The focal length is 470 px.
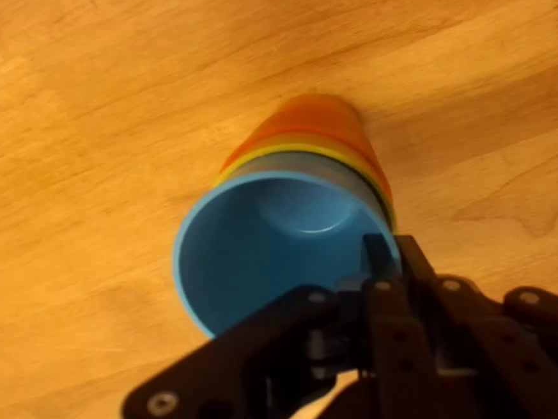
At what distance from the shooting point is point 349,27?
0.800 ft

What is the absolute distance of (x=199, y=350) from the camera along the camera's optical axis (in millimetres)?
101

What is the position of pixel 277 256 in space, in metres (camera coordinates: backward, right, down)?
(-0.217, 0.000, 0.022)

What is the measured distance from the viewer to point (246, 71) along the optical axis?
25.9 centimetres

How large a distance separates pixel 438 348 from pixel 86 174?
9.64 inches

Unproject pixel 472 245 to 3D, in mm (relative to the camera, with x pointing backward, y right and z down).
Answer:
(-301, 127, 23)

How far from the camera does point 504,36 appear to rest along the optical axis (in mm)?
239

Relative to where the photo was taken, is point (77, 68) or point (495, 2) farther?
point (77, 68)

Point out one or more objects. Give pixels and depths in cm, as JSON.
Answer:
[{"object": "blue cup", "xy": [275, 254], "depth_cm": 21.8}]

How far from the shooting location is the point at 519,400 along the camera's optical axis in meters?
0.08

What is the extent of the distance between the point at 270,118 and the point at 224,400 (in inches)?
7.04

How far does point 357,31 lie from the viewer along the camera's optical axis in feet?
0.80

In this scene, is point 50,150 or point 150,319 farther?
point 150,319

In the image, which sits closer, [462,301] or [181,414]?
[181,414]

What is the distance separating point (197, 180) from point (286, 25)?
0.11m

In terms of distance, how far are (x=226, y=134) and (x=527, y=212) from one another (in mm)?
192

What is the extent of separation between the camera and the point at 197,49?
25.6 centimetres

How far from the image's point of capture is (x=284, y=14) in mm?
243
